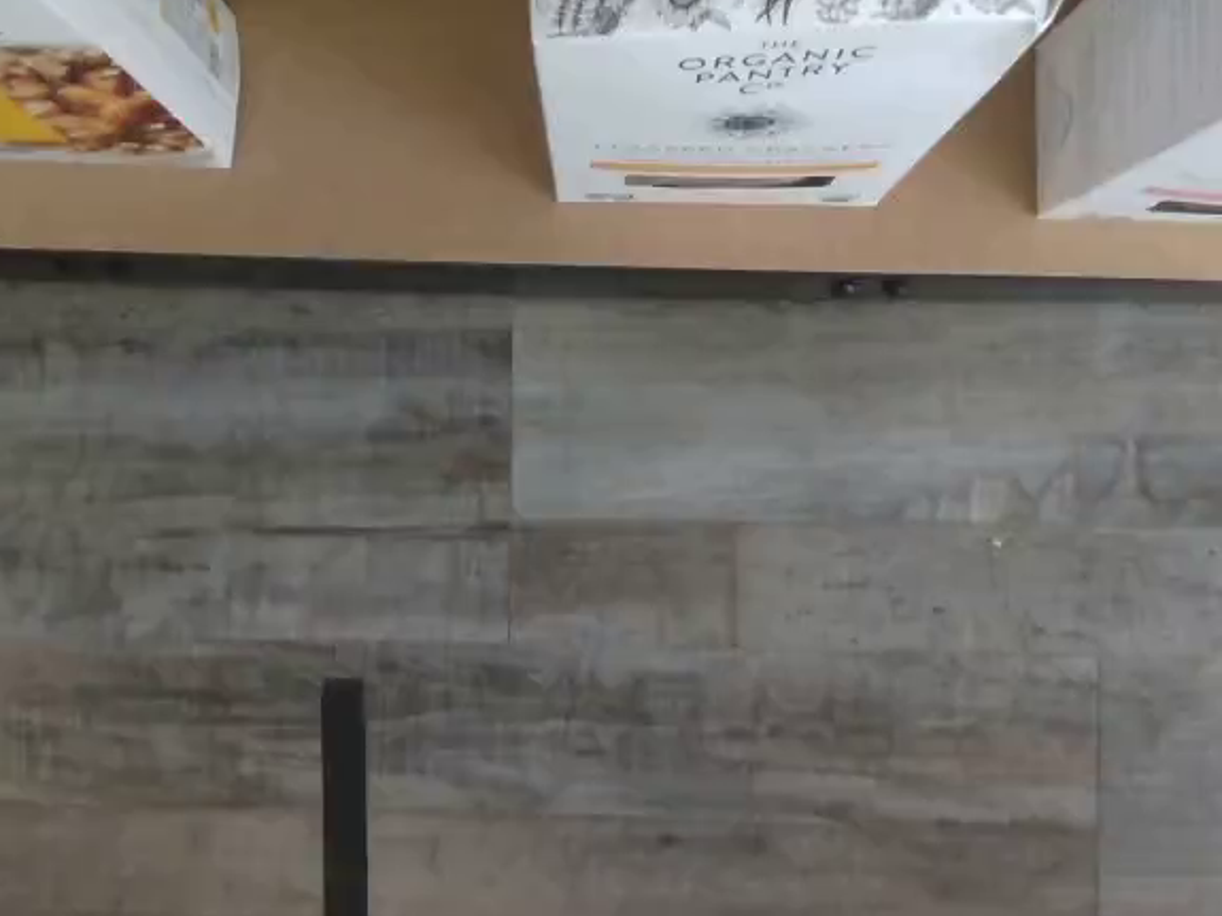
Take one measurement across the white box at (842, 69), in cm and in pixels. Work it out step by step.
Real size: about 12.1 cm
Endpoints: (536, 69), (1010, 69)
Size in the image = 1010 - 536 = 474 px
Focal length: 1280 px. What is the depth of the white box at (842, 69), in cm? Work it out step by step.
Distance from the camera = focal length * real size / size in the image = 1280 * 12.1 / 474 = 32.7 cm
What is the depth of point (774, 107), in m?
0.353
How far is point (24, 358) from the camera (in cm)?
56.1
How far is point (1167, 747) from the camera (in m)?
0.537
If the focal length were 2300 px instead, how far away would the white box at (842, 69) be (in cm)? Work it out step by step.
Distance from the camera = focal length * real size / size in the image = 2300 * 12.1 / 474 = 58.7 cm
